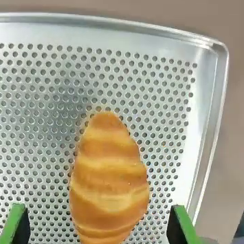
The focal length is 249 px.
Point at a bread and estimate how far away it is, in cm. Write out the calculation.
Position in the image: (108, 183)
Opposite edges: (69, 187), (148, 185)
Span in pixels = sqrt((148 - 69)^2 + (187 - 185)^2) = 79 px
Real span ≈ 6.4 cm
Distance from the camera = focal length * real span / span in pixels = 249 * 6.4 / 79 = 20.2 cm
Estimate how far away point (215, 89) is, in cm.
21.6
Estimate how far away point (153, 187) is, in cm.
24.3
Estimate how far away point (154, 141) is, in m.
0.228
